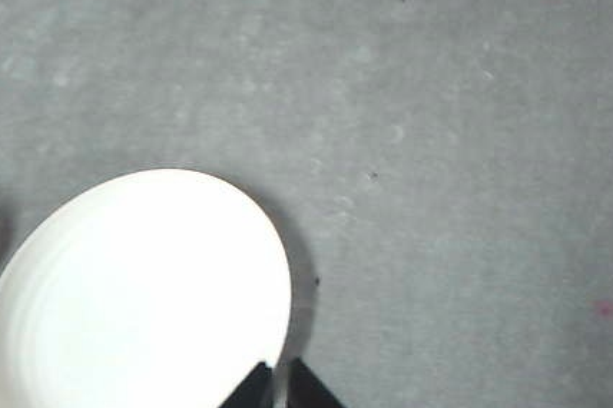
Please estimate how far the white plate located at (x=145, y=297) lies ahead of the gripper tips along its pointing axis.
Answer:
10.6 inches
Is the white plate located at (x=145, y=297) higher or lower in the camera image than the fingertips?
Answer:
Higher
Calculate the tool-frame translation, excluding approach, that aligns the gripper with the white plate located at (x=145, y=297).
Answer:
Left 3.4 inches; down 4.8 inches
